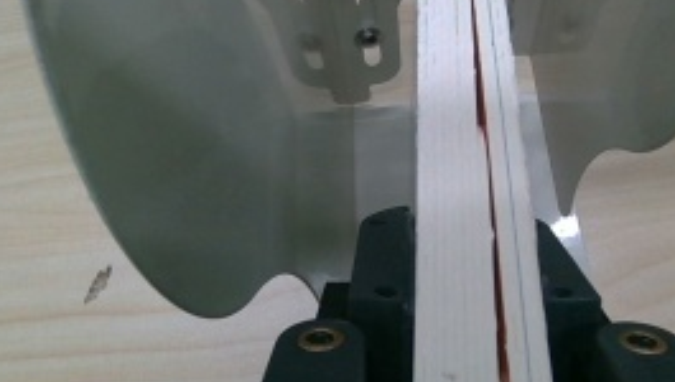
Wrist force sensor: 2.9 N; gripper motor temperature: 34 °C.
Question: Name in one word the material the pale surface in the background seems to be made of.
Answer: Wood

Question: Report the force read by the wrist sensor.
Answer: The wrist sensor reads a force of 2.9 N.

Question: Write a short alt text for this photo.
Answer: White layered object between dark gripper parts

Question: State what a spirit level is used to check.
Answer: Whether a surface is level or plumb

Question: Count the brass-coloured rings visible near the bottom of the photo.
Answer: Two brass-coloured rings

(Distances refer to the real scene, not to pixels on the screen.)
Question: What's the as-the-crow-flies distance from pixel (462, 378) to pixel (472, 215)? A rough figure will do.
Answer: 1 inch.

